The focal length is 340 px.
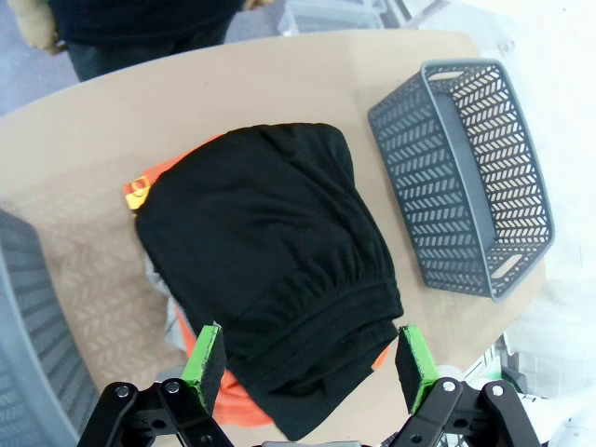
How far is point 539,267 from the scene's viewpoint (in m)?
0.56

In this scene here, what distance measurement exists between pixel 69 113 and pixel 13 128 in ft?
0.17

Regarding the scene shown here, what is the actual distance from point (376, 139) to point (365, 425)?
35.7cm

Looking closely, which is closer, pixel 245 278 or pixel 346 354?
pixel 245 278

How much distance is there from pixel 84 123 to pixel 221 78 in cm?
11.9

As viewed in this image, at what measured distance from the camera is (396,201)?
1.187 ft

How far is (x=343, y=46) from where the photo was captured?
30.7 centimetres

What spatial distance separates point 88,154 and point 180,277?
12.6cm

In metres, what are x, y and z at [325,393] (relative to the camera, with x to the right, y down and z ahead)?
(0.021, 0.129, 0.234)

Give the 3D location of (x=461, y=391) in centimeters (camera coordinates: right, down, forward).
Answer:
(5.3, 5.4, 9.0)

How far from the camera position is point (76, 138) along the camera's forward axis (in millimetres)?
218

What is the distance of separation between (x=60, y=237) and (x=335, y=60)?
11.62 inches

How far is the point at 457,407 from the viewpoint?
0.09 m

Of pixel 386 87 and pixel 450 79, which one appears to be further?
pixel 450 79

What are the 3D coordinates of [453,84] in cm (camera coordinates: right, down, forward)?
(20.4, -18.1, 38.1)

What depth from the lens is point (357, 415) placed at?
374 mm

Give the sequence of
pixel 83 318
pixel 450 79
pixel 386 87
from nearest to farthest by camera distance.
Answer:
pixel 83 318
pixel 386 87
pixel 450 79

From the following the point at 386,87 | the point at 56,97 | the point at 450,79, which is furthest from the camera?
the point at 450,79

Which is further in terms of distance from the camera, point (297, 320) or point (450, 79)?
point (450, 79)

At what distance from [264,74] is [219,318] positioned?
20.5cm

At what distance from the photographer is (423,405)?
84 mm

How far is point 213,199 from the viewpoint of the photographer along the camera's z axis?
0.701 feet

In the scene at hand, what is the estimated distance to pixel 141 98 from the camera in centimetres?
23.6
